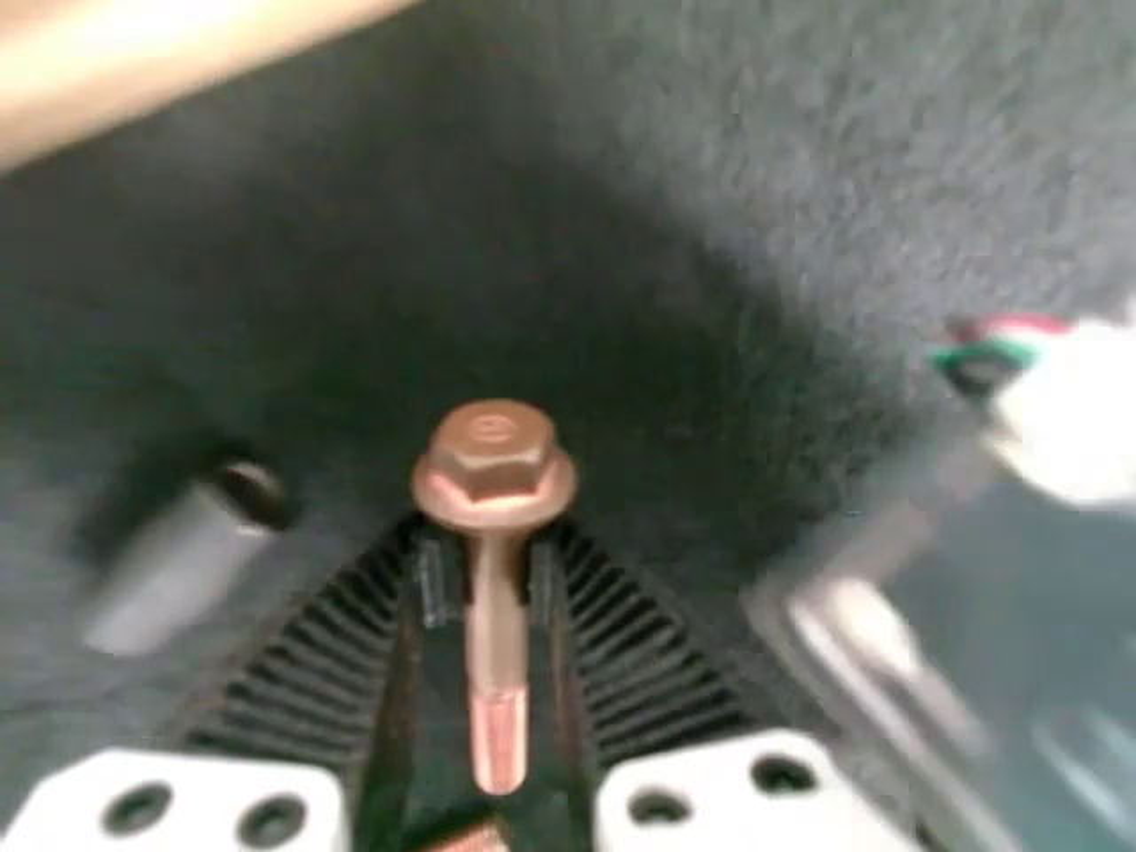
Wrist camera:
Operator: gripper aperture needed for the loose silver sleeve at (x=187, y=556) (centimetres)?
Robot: 1.9 centimetres.
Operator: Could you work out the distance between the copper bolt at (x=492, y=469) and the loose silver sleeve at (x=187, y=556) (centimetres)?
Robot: 6.6 centimetres.
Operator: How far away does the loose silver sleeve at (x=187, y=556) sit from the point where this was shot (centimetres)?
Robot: 14.1 centimetres.
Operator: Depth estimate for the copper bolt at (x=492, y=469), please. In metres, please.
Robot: 0.109 metres.
